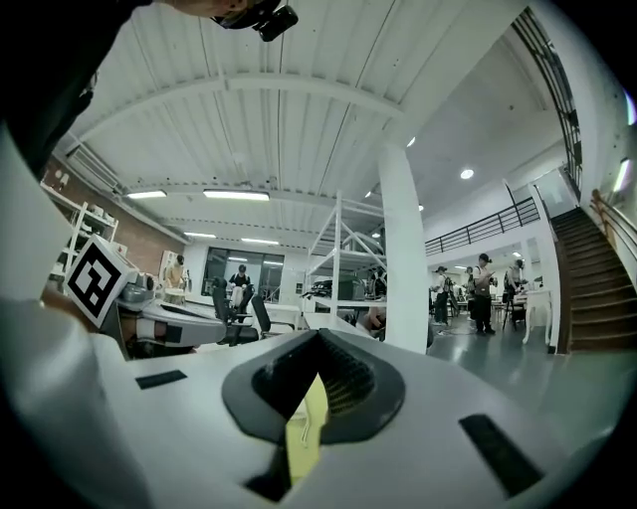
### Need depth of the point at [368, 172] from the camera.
The camera is 185.1 centimetres from the point at [368, 172].

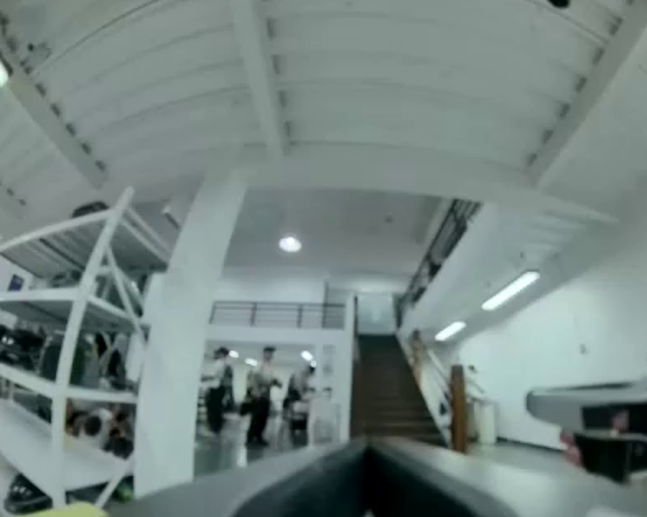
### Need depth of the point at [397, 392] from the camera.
The camera is 375.3 centimetres from the point at [397, 392].

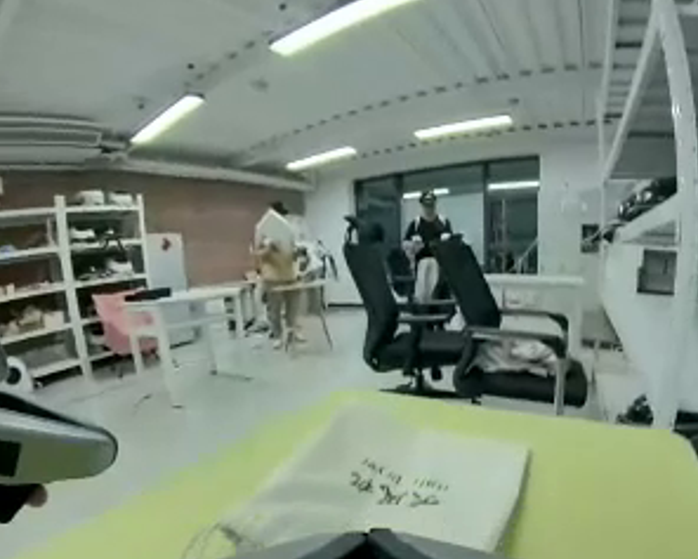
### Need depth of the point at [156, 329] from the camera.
The camera is 240.6 centimetres from the point at [156, 329].

